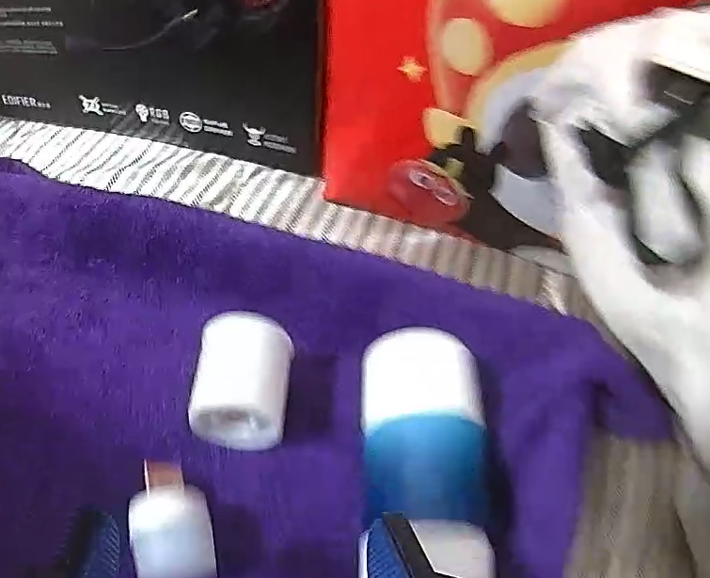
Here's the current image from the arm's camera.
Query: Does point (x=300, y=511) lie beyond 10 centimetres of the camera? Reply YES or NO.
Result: YES
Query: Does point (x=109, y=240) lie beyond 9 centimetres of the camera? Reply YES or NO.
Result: YES
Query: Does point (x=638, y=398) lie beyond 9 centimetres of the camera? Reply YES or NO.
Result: YES
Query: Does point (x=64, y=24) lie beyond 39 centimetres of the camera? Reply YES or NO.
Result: NO
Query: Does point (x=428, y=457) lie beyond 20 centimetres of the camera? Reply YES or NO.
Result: NO
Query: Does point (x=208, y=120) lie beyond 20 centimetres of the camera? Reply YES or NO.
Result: YES
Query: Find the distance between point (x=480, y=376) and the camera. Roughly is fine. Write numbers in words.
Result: eighteen centimetres
